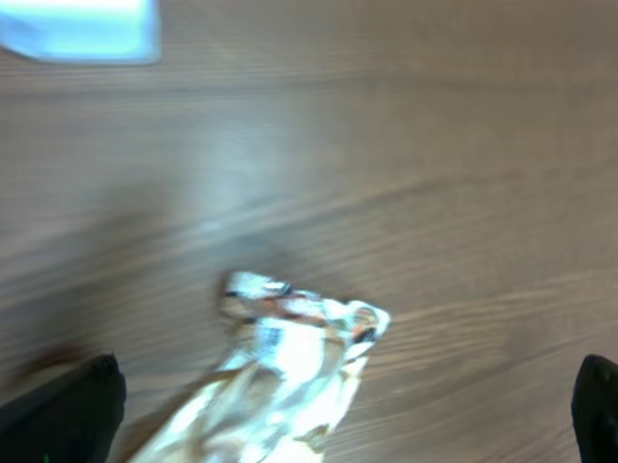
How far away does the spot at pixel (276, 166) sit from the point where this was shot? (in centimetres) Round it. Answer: 34
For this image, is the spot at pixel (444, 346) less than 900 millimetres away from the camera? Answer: yes
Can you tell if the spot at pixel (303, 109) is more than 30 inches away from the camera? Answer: no
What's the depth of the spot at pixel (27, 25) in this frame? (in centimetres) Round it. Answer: 25
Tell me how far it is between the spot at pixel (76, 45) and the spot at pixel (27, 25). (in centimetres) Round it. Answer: 3
